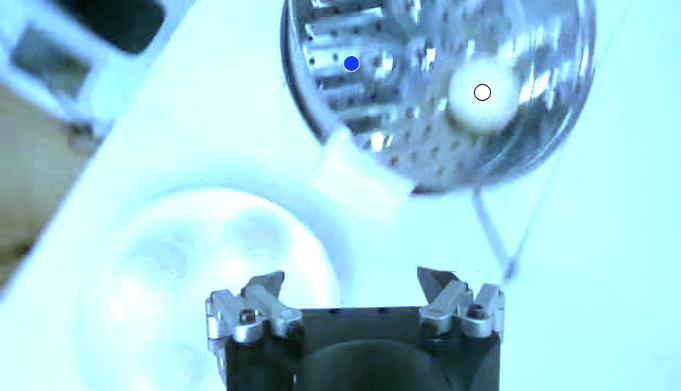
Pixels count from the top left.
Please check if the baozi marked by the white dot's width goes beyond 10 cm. No
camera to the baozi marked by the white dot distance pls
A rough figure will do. 34 cm
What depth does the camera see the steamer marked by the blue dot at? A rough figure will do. 35 cm
